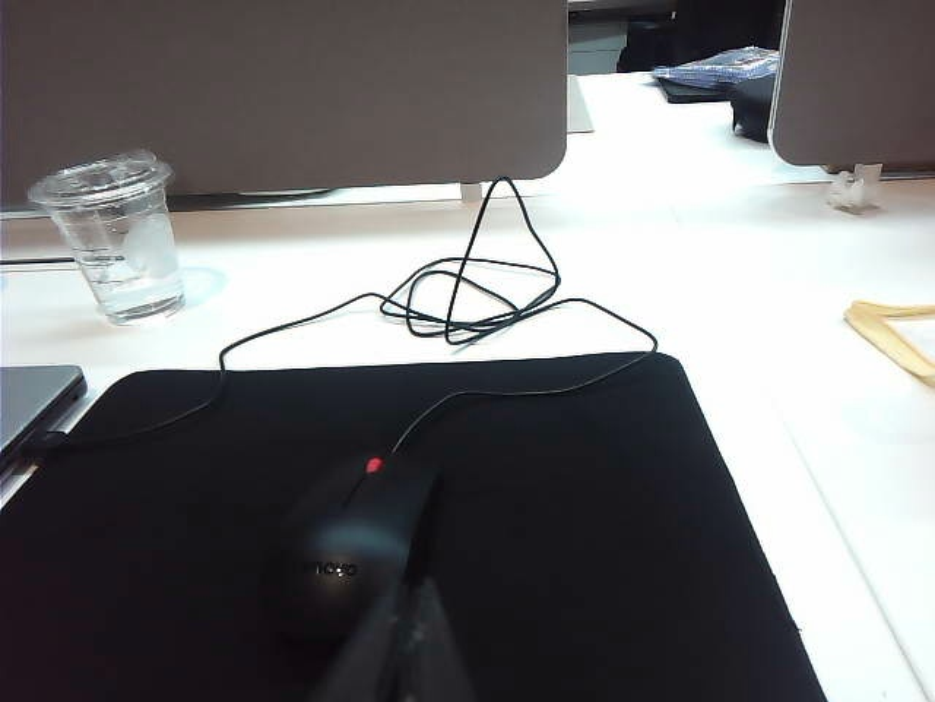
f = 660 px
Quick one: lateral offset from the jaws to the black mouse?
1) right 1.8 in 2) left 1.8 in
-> 2)
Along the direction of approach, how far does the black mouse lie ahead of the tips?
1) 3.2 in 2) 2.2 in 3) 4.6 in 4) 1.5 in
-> 3)
